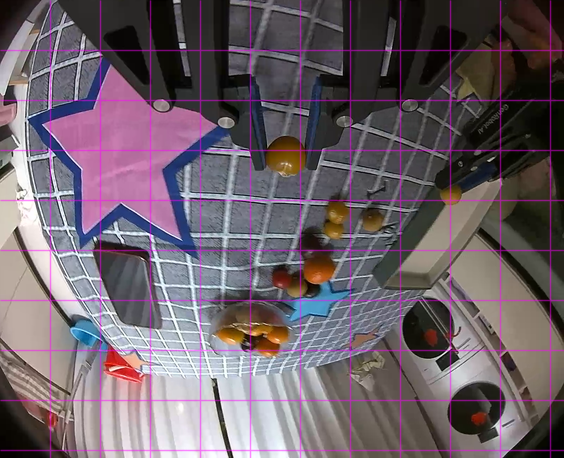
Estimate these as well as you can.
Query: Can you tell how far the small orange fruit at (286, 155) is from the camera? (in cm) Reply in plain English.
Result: About 10.5 centimeters from the camera.
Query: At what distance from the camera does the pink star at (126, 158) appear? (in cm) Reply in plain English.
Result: Close to 14.4 centimeters.
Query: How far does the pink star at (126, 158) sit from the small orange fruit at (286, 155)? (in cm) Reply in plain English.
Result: roughly 14.4 centimeters
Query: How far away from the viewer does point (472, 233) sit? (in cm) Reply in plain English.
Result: Around 32.8 centimeters.
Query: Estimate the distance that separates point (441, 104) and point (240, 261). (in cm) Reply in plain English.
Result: That's roughly 30.8 centimeters.
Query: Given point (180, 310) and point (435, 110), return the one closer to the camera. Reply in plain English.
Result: Closer: point (435, 110)
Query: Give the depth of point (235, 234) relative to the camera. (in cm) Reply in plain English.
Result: Close to 21.7 centimeters.
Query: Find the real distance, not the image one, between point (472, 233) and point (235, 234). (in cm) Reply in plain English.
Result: About 45.4 centimeters, straight-line.
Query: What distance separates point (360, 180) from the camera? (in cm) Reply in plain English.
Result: It's roughly 22.1 centimeters from the lens.
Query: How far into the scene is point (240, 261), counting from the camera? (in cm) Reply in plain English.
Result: I'd say 23.6 centimeters.
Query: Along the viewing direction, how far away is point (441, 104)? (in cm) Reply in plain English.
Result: Looks like 18.7 centimeters.
